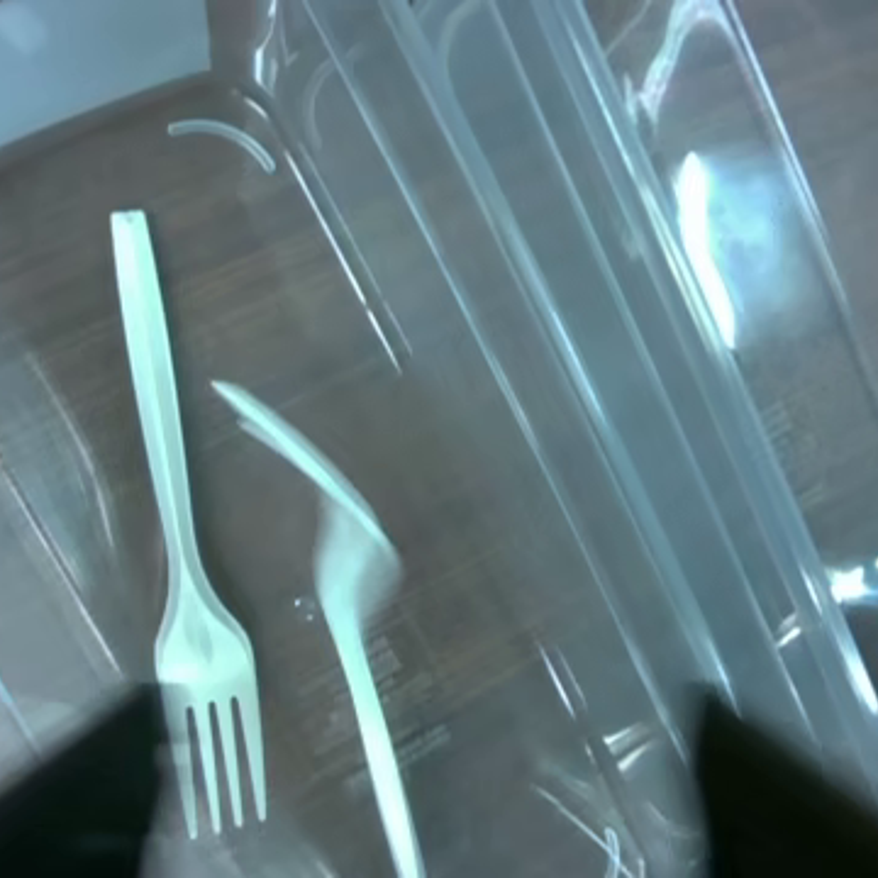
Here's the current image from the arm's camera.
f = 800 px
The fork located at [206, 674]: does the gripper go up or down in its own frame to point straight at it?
down

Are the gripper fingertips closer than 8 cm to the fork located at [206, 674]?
no

